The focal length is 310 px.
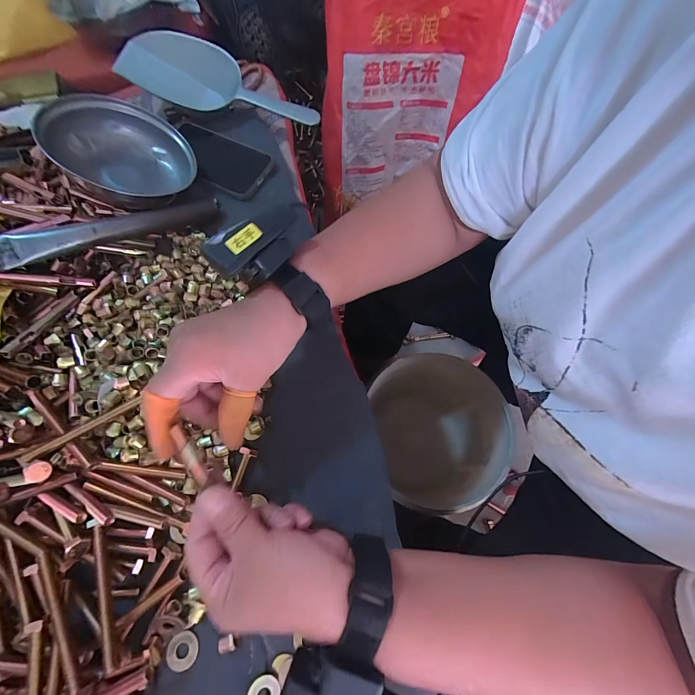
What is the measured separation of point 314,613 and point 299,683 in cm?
3.5

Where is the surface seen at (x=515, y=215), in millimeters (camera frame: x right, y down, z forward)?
(136, -107, 254)

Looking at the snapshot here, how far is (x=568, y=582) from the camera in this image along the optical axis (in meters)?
0.219

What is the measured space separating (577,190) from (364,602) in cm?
28.4

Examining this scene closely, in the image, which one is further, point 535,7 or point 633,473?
point 535,7

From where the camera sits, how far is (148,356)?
30.5 centimetres

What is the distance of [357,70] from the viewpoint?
53.3 centimetres

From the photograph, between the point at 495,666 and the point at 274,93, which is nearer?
the point at 495,666

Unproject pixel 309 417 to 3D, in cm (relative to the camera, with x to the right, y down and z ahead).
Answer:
(-3.6, 6.7, 30.1)

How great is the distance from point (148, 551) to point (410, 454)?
25.54 inches

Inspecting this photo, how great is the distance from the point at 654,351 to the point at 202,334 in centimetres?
26.9

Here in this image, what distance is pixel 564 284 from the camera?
0.734 feet

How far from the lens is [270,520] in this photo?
0.219 m

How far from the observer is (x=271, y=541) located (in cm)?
19.7

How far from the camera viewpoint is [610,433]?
0.757 ft

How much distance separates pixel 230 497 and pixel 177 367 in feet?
0.306

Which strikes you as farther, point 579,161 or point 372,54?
point 372,54

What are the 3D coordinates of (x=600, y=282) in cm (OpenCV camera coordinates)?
(15.9, -4.1, 19.7)

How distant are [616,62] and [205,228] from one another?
390 mm

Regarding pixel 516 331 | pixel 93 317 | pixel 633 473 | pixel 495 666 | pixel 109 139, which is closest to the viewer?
pixel 495 666

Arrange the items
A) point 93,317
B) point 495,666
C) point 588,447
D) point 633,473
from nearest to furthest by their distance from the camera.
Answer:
1. point 495,666
2. point 633,473
3. point 588,447
4. point 93,317

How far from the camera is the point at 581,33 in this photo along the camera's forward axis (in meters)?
0.168

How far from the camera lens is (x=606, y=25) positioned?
158 mm
